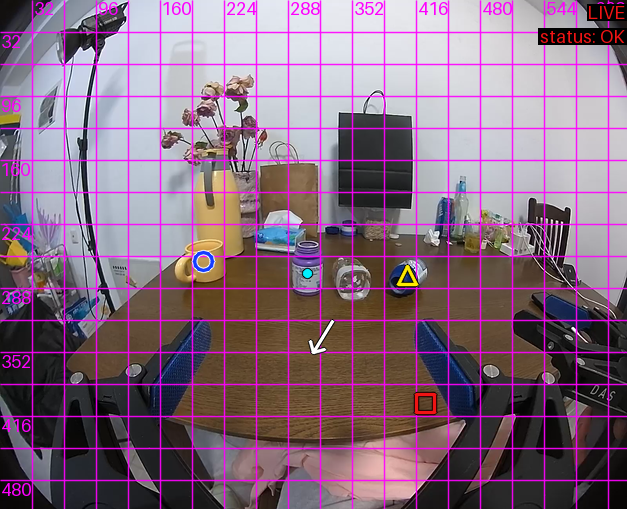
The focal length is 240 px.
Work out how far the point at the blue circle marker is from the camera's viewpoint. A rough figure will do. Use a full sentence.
The estimated depth of the point at the blue circle marker from the camera is 50 cm.
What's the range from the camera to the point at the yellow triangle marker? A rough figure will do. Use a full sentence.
The point at the yellow triangle marker has a depth from the camera of 45 cm.
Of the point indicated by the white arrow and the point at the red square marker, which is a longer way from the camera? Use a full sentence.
Of the point indicated by the white arrow and the point at the red square marker, the one with the larger depth is the point indicated by the white arrow.
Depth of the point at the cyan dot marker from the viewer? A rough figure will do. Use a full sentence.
The distance between the lens and the point at the cyan dot marker is 45 cm.
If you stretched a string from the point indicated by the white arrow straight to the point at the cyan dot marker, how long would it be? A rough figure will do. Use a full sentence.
Taking depth into account, the point indicated by the white arrow and the point at the cyan dot marker are 17 cm apart.
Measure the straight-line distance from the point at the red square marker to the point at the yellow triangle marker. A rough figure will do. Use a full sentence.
The direct distance between the point at the red square marker and the point at the yellow triangle marker works out to 27 cm.
